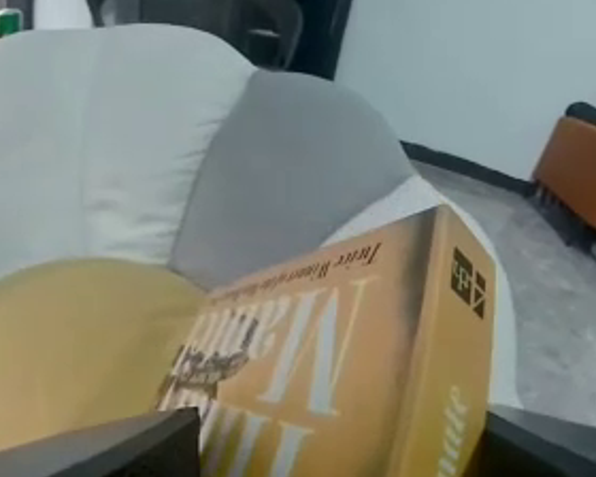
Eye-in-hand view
Prompt: How far does the camera sit from the point at (330, 124) (centimetres)? Answer in JSON.
Response: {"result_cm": 38.8}

Prompt: Order the point at (526, 135) and the point at (69, 237) by distance to the camera: which is closest? Answer in JSON.
Response: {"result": "point at (69, 237)"}

Prompt: What's the z-distance of the point at (469, 160) from the camera (centimetres)? Answer in JSON.
Response: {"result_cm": 166.7}

Prompt: Which is closest to the camera between the point at (375, 209) and the point at (514, 211)? Answer in JSON.
Response: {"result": "point at (375, 209)"}

Prompt: Please report the distance between the lens and the point at (96, 75). Measure in centimetres. Answer in JSON.
Response: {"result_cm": 38.4}

Prompt: Can you estimate how far the point at (526, 135) is from the point at (469, 160) (centimetres)? Answer in JSON.
Response: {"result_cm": 36.6}

